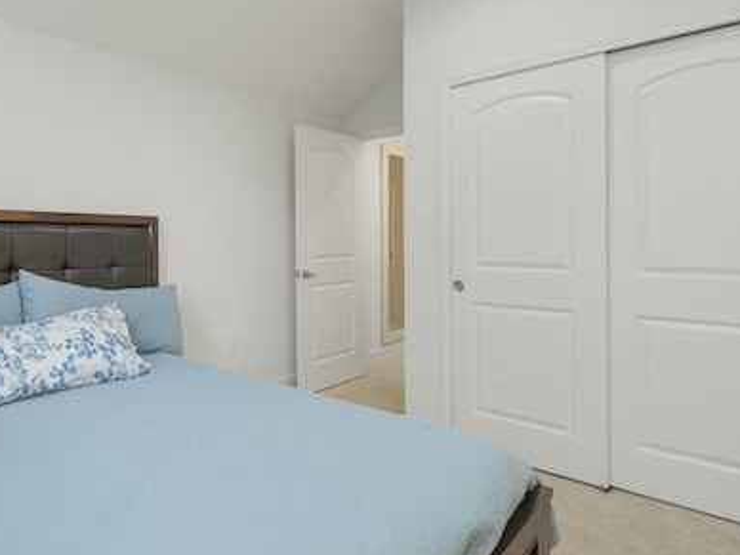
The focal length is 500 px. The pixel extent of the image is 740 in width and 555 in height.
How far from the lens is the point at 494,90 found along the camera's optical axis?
268cm

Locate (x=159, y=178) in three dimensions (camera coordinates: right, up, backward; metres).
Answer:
(-1.28, 0.60, -2.79)

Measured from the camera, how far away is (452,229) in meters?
2.85

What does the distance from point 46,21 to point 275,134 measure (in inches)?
66.8

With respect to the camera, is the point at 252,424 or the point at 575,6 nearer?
the point at 252,424

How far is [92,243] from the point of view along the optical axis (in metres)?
2.33

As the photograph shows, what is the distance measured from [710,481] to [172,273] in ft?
9.08

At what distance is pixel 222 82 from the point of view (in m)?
3.13

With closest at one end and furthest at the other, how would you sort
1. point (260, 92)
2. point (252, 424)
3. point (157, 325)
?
point (252, 424), point (157, 325), point (260, 92)

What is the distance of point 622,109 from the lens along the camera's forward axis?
2.45 m

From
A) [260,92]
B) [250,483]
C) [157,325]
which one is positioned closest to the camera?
[250,483]

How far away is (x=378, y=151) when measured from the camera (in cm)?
453

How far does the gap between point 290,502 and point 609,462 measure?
2.00 m

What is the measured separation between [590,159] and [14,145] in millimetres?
2728

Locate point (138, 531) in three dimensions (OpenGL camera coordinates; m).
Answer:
(-0.44, -0.47, -0.89)

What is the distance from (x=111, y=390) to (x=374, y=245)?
307 cm

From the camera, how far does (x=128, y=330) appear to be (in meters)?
2.16

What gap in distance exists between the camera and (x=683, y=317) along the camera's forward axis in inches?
94.4

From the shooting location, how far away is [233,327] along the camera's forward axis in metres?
3.33

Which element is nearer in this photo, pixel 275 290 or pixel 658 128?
pixel 658 128

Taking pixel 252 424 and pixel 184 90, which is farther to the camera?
pixel 184 90

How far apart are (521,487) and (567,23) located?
210 cm

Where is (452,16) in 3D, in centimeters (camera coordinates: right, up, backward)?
(43, 142, -275)
